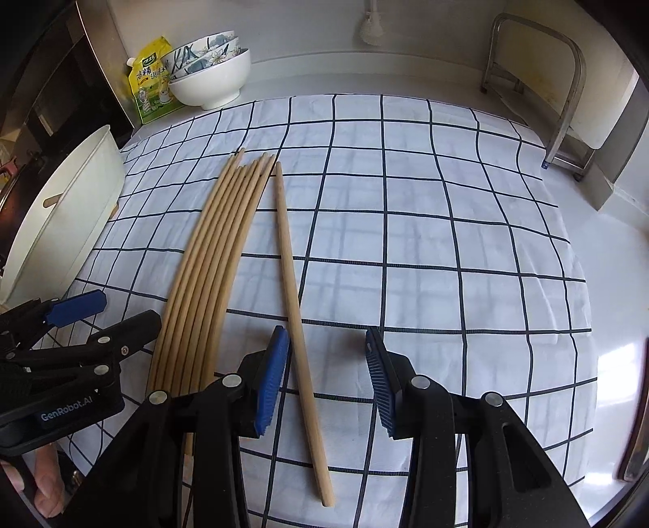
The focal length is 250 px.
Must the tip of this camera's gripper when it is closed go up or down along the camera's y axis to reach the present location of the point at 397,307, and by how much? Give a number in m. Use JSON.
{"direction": "up", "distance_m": 0.020}

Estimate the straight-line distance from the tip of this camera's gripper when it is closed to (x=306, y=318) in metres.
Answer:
0.02

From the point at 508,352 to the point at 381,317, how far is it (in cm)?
8.0

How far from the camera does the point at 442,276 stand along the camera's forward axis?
0.14 m

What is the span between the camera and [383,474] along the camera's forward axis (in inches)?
3.64

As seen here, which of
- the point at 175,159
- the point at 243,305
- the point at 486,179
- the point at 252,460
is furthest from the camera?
the point at 175,159

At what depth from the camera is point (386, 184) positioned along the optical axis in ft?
0.57

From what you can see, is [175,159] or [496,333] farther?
[175,159]

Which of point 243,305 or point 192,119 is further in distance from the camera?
point 192,119

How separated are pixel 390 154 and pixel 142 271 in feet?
0.75

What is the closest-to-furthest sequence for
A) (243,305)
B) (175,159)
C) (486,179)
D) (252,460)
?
(252,460)
(243,305)
(486,179)
(175,159)

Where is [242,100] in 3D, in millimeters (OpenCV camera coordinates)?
(-126, -266, 293)

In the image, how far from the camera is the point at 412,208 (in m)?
0.16

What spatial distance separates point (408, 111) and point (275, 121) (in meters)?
0.14

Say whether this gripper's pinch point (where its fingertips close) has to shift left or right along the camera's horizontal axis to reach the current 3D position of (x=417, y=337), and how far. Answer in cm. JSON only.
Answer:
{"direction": "right", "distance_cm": 4.7}

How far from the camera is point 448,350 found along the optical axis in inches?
4.63

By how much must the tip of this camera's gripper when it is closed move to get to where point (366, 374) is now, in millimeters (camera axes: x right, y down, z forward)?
(19, 13, -11)

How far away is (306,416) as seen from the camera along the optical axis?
110mm

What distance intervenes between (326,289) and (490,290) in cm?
10.1

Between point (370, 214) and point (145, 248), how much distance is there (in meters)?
0.19

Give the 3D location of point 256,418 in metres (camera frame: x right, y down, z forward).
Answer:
(-0.022, 0.044, 0.067)

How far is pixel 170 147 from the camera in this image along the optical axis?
242mm

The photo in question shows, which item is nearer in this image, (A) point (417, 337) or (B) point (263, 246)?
(A) point (417, 337)

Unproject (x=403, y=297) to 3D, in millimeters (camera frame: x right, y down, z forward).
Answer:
(43, 11, 135)

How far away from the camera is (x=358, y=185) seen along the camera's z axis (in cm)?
17.6

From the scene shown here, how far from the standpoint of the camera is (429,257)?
0.14 m

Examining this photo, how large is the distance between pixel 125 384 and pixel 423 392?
185 millimetres
